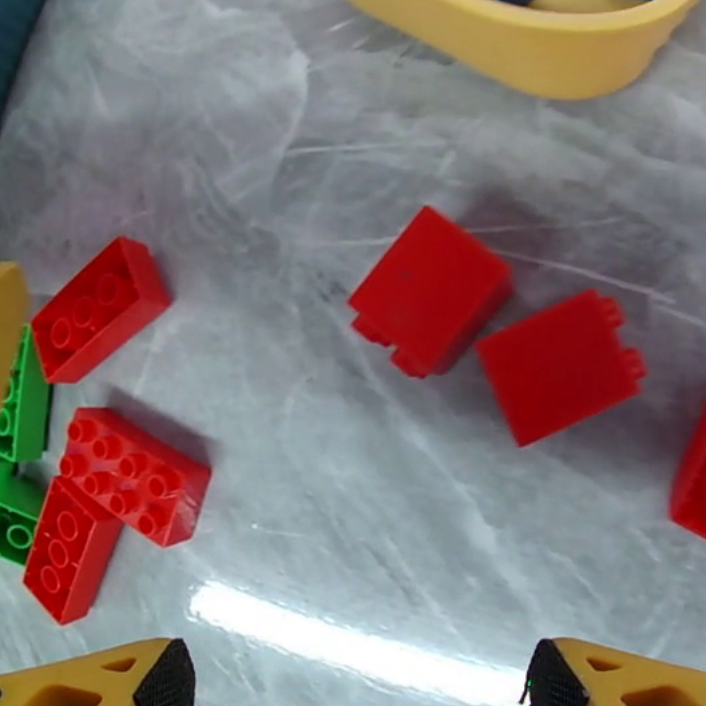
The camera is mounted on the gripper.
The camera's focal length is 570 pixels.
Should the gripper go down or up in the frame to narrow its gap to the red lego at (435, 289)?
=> Up
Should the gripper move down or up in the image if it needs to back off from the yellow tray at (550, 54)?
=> Down
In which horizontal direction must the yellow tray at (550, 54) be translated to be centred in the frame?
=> Left
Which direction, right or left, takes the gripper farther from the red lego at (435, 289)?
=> Left
